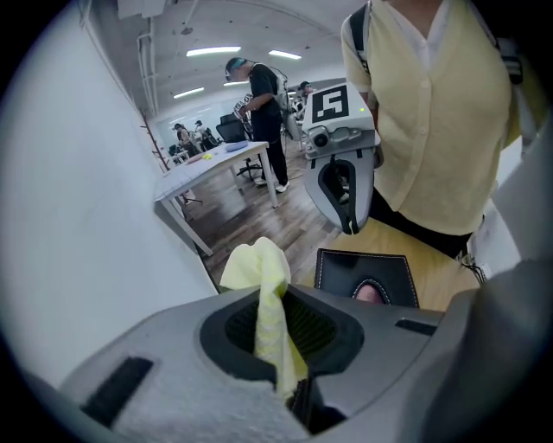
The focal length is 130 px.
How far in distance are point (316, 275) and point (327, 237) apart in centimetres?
108.3

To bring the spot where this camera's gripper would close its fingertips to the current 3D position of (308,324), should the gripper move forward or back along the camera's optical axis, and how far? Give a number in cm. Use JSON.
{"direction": "back", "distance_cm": 3.5}

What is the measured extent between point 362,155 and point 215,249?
142.1 centimetres

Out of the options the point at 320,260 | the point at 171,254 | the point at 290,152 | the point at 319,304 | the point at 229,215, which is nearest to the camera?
the point at 319,304

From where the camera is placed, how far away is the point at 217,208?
182.6 centimetres

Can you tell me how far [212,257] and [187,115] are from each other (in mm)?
4520

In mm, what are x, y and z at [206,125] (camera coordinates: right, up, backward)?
(-2256, 3177, -3414)

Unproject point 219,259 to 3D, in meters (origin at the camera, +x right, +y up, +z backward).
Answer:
(-0.554, -0.368, -1.193)

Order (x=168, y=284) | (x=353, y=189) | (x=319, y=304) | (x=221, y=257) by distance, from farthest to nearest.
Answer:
(x=221, y=257), (x=168, y=284), (x=353, y=189), (x=319, y=304)

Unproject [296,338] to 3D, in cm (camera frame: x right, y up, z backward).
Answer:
(1.8, -9.9, -8.8)

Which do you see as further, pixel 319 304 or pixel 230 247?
pixel 230 247

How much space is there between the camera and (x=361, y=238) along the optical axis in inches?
10.95

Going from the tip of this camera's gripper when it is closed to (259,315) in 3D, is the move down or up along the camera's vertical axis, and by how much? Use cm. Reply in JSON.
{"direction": "down", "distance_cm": 1.8}

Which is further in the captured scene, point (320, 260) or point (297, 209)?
point (297, 209)

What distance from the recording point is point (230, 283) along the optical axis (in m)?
0.128

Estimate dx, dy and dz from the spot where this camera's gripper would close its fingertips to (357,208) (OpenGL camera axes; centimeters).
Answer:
(7.9, 6.8, -1.6)

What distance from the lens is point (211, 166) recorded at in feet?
2.827

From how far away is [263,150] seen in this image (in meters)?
1.090

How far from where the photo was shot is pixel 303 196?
1.643m

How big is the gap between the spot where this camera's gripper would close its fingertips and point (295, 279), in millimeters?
912

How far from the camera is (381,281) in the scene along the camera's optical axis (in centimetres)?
11.6

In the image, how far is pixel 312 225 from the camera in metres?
1.278

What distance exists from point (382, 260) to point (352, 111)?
0.190m

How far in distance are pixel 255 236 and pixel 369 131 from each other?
4.162ft

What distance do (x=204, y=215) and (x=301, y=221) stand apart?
4.521 ft

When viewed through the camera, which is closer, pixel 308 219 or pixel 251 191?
pixel 308 219

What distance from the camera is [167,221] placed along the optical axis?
820 millimetres
